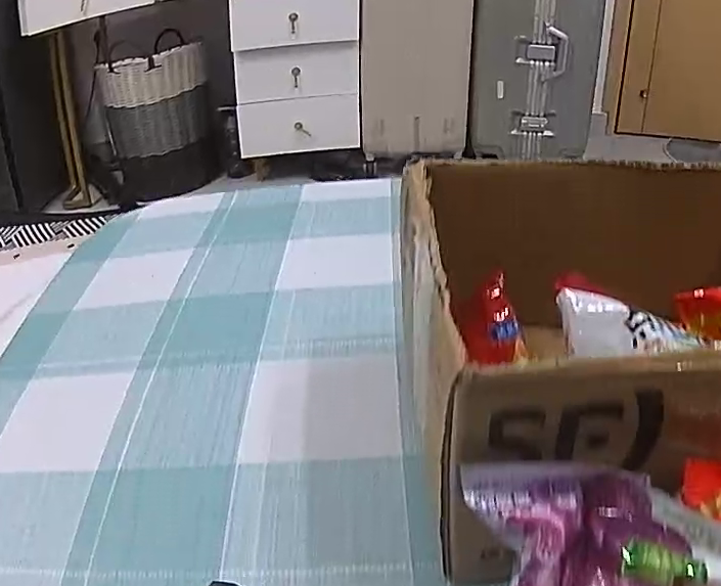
<question>Q: distance between the purple candy bag at pixel (590, 566) and the table at pixel (150, 402)? [cm] Tell me briefly.</question>
<answer>Around 24.5 cm.</answer>
<question>how far between the cardboard box at pixel (703, 412) and the point at (690, 92)
[cm] Tell me briefly.</question>
<answer>Roughly 237.4 cm in a straight line.</answer>
<question>In three-dimensional space, how far apart are the point at (240, 177) and the point at (379, 414)? [cm] Tell me briefly.</question>
<answer>Around 167.6 cm.</answer>
